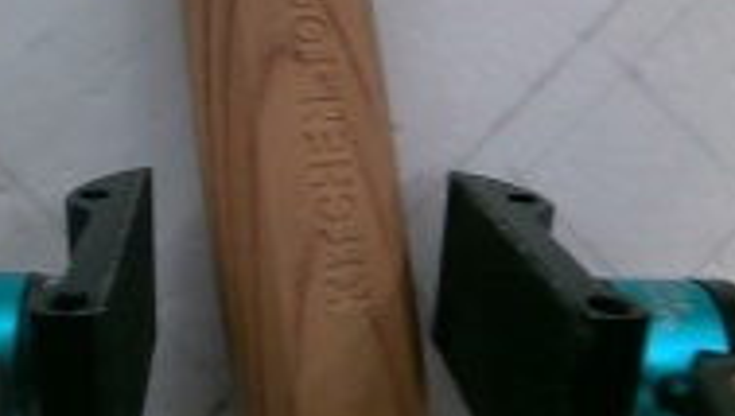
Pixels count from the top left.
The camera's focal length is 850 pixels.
Operator: Is the point at (56, 130) less than 4.4 cm out from the lens?
Robot: no
Operator: Estimate how far the point at (589, 254) lies from the handle at pixel (309, 157) in the physical scene. Use cm.
Robot: 4.1 cm
Operator: Can you tell how far the handle at pixel (309, 157) is from the camera? Use cm.
Robot: 9.3 cm
